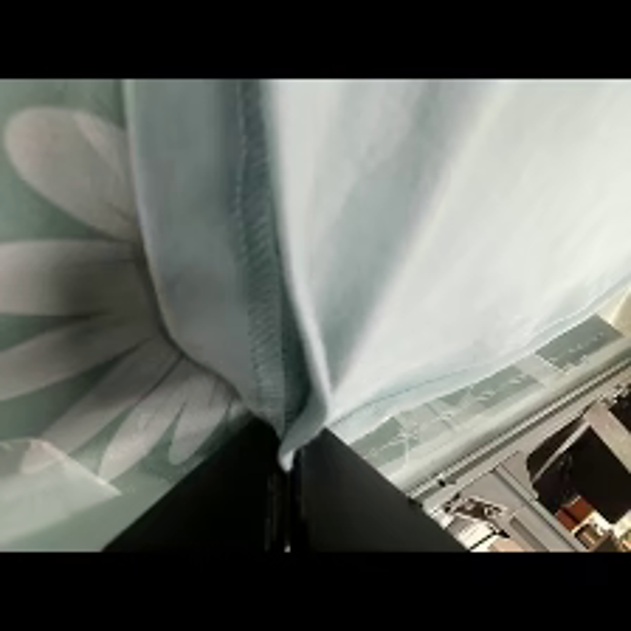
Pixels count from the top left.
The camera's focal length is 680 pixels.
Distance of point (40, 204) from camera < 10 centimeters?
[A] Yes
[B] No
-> A
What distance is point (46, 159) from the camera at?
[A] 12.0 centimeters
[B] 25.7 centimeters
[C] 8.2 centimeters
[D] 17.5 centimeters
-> C
